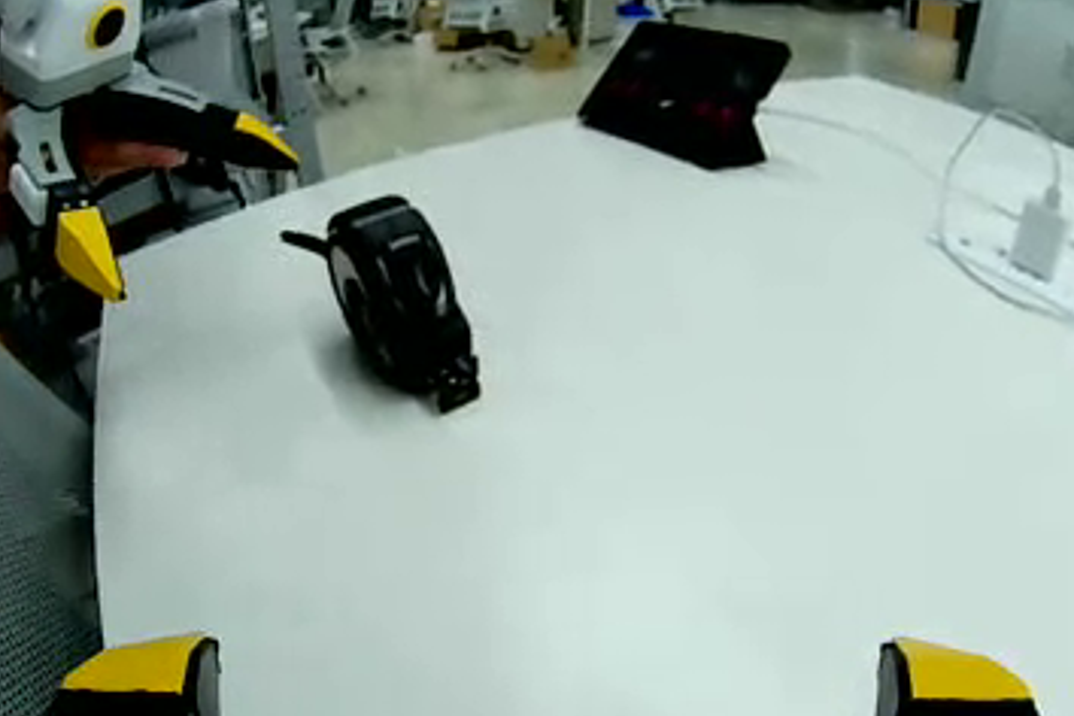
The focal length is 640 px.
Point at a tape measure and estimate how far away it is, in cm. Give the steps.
Pixel: (405, 289)
Edges: (344, 213), (470, 402)
Size in the image = √((470 − 344)² + (402 − 213)²) = 227 px
Physical size ≈ 11.2 cm
Depth = focal length × physical size / size in the image = 640 × 11.2 / 227 = 31.6 cm
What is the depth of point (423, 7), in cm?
480.1
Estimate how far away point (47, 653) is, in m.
0.190
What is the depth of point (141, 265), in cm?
48.5
